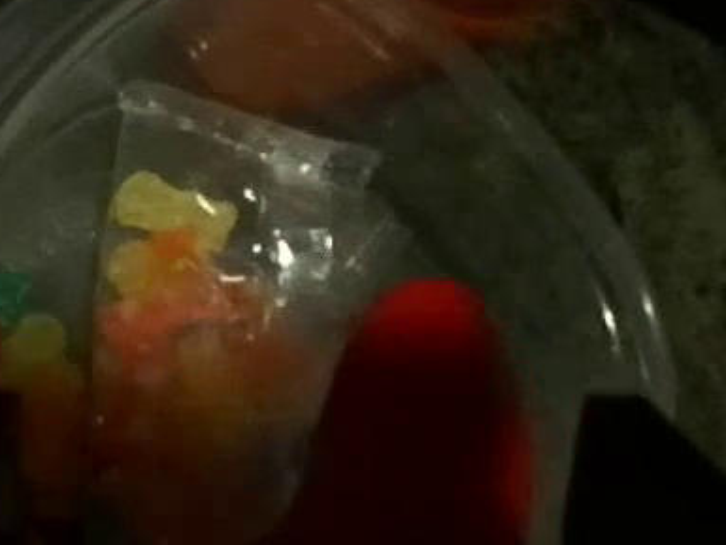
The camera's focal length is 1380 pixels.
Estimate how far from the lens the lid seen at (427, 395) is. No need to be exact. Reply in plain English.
Along the camera's viewing axis, the lid seen at (427, 395) is 0.21 m out.
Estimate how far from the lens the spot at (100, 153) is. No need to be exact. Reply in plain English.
Along the camera's viewing axis, the spot at (100, 153) is 0.31 m out.
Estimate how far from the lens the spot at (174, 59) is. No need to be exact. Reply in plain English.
Along the camera's viewing axis, the spot at (174, 59) is 0.30 m out.
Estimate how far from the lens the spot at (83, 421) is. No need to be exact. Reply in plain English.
Along the camera's viewing axis, the spot at (83, 421) is 0.30 m out.
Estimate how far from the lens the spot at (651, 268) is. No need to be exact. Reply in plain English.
Along the camera's viewing axis, the spot at (651, 268) is 0.46 m out.
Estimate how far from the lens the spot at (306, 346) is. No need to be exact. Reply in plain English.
Along the camera's viewing axis, the spot at (306, 346) is 0.33 m out.
